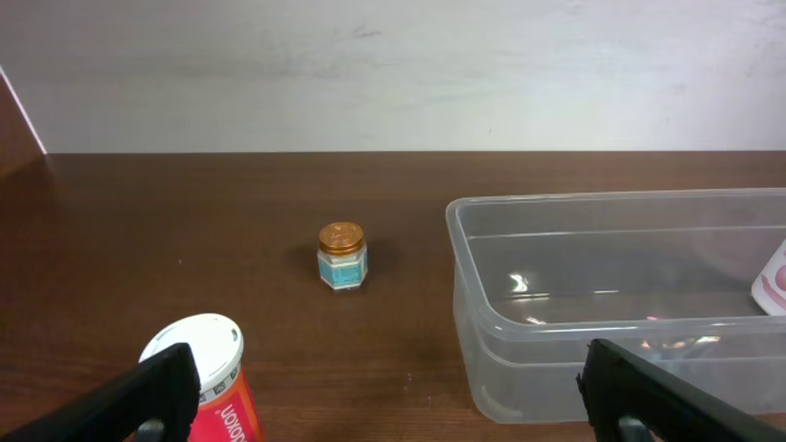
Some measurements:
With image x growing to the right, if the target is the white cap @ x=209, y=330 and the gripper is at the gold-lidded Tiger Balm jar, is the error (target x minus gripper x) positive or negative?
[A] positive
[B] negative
B
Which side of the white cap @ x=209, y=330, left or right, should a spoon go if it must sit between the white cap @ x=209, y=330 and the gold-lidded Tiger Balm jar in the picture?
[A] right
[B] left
A
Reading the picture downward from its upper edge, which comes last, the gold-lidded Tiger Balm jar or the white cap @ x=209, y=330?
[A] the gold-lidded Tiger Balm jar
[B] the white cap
B
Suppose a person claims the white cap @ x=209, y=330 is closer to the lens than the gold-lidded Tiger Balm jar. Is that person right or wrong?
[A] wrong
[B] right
B
